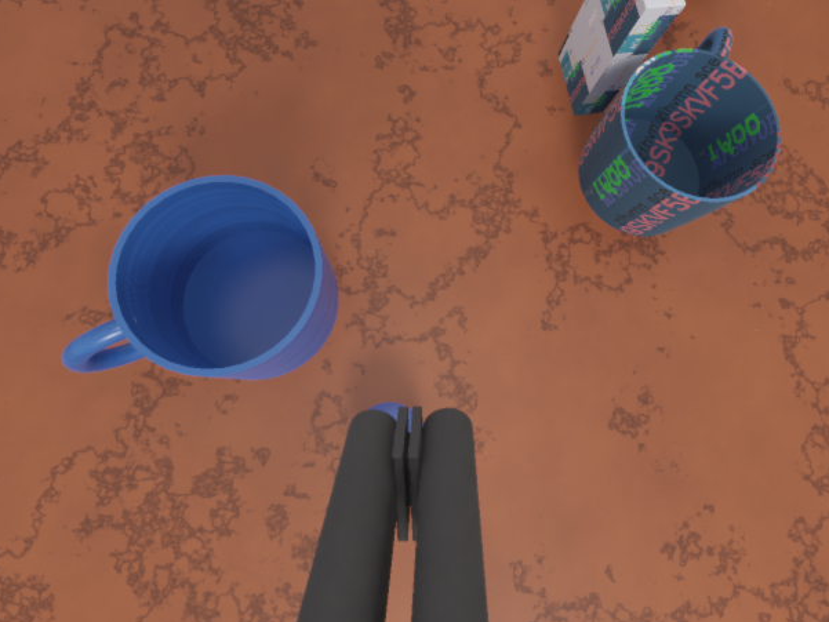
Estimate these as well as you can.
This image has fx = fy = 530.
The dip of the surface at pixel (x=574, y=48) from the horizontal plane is 90°.
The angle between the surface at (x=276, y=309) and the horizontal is 0°.
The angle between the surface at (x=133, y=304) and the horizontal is 90°.
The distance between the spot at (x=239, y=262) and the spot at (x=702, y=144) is 0.287 m.
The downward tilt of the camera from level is 82°.
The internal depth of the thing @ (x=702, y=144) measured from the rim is 0.067 m.
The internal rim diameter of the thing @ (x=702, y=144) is 0.082 m.
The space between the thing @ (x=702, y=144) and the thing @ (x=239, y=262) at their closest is 0.157 m.
